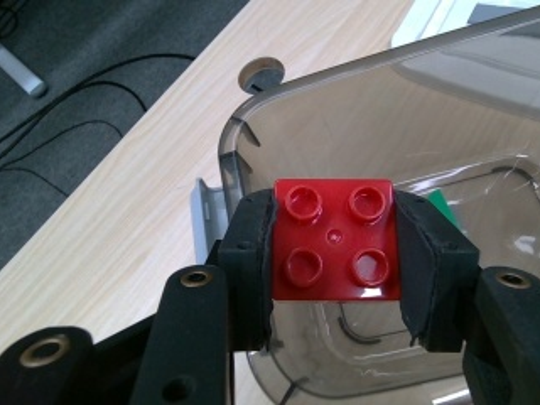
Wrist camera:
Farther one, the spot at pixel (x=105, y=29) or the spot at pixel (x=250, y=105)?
The spot at pixel (x=105, y=29)
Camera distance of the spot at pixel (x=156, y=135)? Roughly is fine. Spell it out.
Thirty-nine centimetres
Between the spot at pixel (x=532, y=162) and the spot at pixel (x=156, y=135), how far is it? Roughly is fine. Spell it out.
Thirty-five centimetres
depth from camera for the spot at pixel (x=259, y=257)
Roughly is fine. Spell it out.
Eight centimetres
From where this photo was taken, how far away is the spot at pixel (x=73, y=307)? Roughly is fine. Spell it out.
Thirty-three centimetres
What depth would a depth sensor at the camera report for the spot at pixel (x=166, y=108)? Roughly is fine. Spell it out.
Forty centimetres
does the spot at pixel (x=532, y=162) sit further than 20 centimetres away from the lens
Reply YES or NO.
YES
